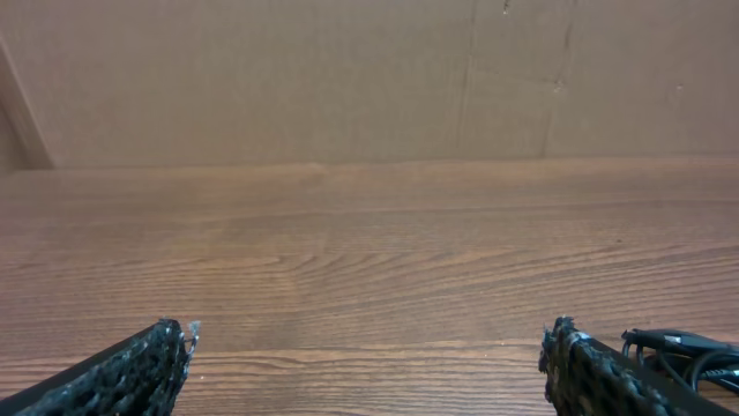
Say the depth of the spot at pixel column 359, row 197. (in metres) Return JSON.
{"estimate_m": 0.515}
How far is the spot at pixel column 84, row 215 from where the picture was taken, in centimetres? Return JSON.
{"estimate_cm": 48.1}
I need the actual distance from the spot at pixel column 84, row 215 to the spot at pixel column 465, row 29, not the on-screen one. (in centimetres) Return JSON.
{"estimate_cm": 57.3}
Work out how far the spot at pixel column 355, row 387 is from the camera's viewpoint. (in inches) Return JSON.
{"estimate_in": 10.5}
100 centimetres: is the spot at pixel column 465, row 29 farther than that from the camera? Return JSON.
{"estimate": false}
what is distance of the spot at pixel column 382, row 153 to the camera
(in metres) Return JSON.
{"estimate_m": 0.619}
